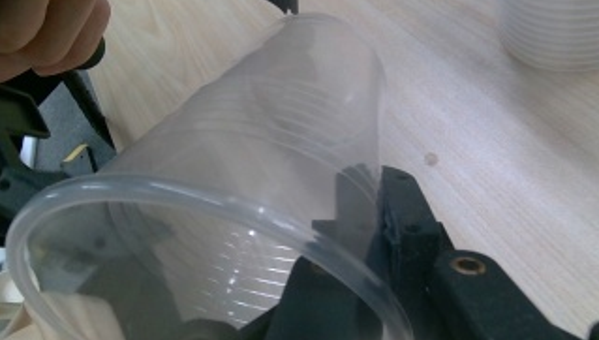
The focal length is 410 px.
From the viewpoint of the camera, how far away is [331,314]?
2.39 inches

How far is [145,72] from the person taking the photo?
320 mm

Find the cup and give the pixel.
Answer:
(248,154)

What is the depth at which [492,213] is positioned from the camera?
161 mm

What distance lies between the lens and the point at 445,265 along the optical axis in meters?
0.069

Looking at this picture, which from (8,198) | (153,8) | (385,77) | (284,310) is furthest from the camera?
(153,8)

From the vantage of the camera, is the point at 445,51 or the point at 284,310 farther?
the point at 445,51

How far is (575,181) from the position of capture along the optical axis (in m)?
0.149

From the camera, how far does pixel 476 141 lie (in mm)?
175

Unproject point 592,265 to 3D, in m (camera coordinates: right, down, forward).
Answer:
(0.106, 0.035, 0.137)

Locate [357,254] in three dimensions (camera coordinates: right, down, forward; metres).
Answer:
(0.011, 0.016, 0.075)

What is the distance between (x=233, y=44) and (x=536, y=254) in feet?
0.730

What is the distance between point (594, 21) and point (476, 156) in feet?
0.216

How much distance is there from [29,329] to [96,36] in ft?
0.672

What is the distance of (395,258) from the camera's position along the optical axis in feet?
0.254

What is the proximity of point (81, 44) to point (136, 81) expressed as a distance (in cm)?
15.5

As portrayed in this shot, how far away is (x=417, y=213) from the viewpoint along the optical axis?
82mm

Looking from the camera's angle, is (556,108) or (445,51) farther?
(445,51)
